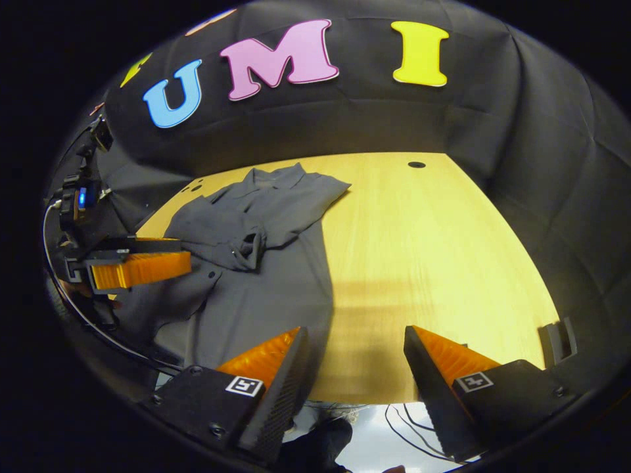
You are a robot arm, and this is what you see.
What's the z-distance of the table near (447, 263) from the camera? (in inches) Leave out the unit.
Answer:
10.2
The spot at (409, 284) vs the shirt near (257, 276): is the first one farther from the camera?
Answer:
Nope.
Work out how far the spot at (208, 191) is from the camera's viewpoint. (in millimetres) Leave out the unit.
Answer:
704
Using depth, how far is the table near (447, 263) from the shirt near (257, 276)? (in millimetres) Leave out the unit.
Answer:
283
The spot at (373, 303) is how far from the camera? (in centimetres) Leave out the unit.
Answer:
24.0
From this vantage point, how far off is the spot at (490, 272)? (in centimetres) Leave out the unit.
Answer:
22.1
